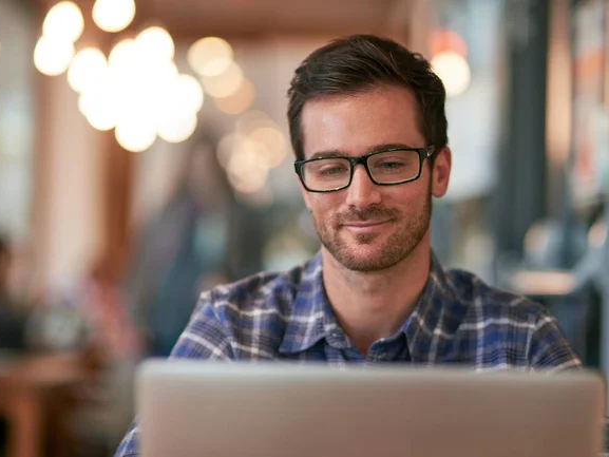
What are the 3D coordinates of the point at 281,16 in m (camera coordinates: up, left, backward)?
(2.08, 0.23, -7.74)

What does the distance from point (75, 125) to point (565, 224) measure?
5072 millimetres

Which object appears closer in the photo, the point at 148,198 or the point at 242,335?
the point at 242,335

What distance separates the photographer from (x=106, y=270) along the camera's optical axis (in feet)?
17.9

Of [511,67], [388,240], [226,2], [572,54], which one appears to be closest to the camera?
[388,240]

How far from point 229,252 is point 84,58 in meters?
1.72

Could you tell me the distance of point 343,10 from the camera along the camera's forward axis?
25.3 ft

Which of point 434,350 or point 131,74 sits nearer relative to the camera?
point 434,350

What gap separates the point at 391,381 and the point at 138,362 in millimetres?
3844

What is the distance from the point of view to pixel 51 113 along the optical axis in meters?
7.28

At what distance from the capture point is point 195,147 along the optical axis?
5239mm

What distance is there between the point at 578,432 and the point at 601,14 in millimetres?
2734

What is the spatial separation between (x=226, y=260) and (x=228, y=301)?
12.0 ft

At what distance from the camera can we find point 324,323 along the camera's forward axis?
140 cm

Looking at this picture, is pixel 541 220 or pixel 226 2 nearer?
pixel 541 220

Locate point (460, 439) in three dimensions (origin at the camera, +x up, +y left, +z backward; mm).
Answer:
(-200, -148, -751)

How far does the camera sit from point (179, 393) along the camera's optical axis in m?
0.76

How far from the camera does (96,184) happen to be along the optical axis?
7405mm

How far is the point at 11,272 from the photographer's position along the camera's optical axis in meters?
6.44

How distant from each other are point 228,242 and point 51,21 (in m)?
2.09

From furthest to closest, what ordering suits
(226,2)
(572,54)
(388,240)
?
(226,2) → (572,54) → (388,240)

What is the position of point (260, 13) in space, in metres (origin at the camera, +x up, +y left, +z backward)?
(2.07, 0.43, -7.60)

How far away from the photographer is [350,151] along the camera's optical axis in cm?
132
